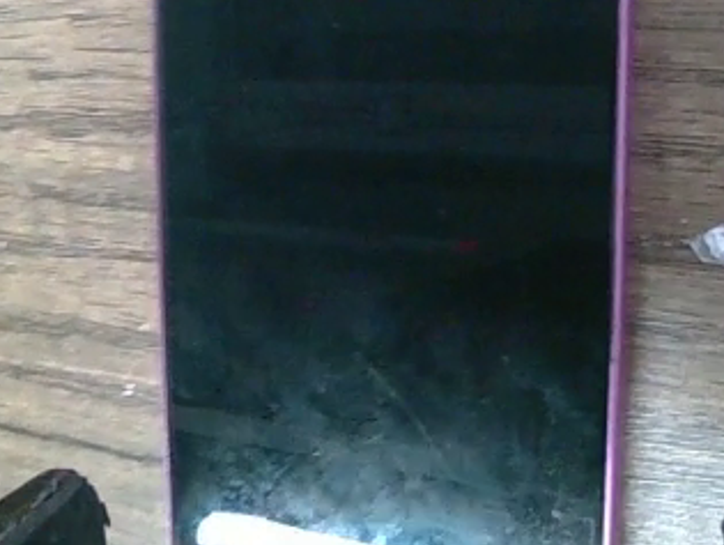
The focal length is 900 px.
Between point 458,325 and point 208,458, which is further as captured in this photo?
point 208,458

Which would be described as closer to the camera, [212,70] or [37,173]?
[212,70]

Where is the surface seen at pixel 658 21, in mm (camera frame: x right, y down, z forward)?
(39, -33, 114)

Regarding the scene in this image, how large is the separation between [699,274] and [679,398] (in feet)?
0.058

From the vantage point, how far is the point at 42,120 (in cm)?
15.8

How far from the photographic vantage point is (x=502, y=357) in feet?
0.401

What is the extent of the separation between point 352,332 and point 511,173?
33mm

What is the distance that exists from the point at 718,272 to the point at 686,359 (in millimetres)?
13

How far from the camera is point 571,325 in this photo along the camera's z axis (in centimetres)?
11.8

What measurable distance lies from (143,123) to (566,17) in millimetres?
74

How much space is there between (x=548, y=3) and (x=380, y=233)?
0.039 metres

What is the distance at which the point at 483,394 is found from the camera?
12.4cm

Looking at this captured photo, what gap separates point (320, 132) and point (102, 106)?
0.154ft

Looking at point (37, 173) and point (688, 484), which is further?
point (37, 173)

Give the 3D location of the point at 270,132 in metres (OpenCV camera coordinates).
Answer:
(-0.013, -0.020, 0.130)

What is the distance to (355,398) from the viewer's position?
0.432 feet

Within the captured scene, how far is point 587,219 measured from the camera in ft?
0.375

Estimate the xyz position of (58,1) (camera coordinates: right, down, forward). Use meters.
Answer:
(-0.052, -0.046, 0.152)

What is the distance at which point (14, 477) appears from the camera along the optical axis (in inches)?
7.00

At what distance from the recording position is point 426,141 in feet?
0.396

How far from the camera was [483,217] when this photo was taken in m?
0.120
